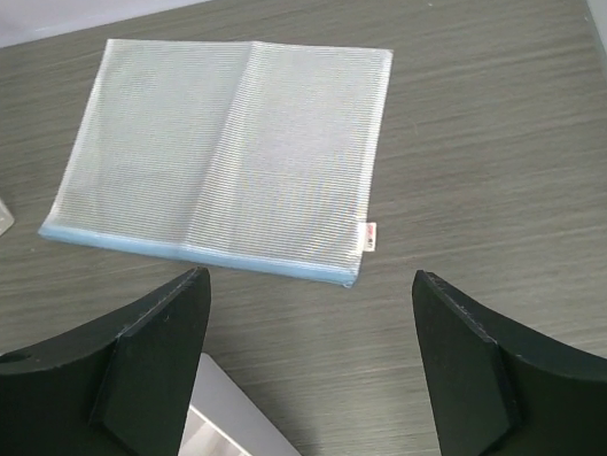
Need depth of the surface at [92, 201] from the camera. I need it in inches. 18 in
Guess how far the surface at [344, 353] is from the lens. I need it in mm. 380 mm
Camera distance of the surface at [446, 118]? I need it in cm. 42 cm
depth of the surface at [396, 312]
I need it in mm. 380 mm
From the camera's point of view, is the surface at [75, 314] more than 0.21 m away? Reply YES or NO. YES
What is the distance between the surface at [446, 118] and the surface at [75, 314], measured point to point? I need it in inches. 16 in
